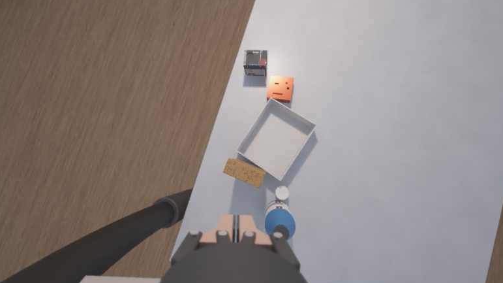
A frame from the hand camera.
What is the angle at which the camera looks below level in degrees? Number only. 83
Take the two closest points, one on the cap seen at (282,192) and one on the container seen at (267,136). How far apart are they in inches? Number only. 0.6
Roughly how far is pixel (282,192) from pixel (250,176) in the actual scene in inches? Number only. 7.8
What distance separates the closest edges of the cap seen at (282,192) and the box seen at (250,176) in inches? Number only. 1.7
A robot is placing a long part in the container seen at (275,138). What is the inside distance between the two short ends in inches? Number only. 6.9
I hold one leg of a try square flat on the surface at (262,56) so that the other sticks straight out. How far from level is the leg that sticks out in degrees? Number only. 90
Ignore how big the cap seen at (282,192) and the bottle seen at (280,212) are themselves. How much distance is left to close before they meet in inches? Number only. 0.3
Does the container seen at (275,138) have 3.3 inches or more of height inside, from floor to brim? nope
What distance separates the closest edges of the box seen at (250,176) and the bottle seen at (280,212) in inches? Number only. 2.5
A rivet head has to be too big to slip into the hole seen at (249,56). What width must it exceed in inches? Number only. 0.9
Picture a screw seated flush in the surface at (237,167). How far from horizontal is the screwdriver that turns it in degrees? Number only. 90
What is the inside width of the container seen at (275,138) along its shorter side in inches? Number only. 5.6
